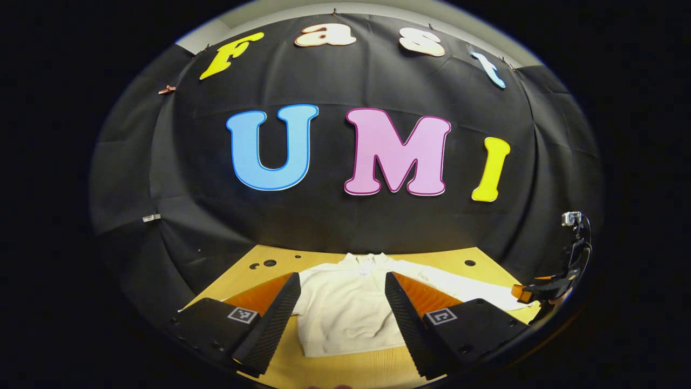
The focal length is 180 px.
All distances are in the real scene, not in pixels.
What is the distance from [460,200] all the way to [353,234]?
17.49 inches

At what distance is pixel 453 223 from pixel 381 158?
420 millimetres

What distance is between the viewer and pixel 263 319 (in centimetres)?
6.8

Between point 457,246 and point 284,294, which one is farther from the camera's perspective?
point 457,246

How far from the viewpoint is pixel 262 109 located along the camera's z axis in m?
0.453

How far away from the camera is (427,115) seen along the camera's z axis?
456 millimetres

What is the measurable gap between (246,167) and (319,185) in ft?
0.878

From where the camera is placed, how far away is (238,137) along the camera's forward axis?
18.87 inches

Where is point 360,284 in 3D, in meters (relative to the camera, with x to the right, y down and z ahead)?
(0.051, 0.330, 0.514)

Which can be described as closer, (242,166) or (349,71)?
(349,71)

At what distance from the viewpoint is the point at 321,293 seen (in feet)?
1.524

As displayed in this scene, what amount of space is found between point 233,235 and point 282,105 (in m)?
0.667

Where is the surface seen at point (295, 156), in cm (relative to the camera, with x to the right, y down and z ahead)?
(-15.7, -15.0, 51.0)

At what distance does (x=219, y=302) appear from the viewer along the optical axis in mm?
66

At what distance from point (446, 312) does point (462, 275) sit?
65.8 centimetres

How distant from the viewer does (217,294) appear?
365 mm

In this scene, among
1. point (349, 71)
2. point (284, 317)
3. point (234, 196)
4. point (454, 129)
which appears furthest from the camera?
point (234, 196)

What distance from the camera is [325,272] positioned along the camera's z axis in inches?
22.78

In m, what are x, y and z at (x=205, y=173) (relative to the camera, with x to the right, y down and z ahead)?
(-0.575, -0.117, 0.534)

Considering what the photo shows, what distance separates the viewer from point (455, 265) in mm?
569

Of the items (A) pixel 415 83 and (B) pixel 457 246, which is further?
(B) pixel 457 246

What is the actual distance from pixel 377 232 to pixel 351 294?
277mm

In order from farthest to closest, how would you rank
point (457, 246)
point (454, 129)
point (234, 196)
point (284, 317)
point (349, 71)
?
point (457, 246)
point (234, 196)
point (454, 129)
point (349, 71)
point (284, 317)
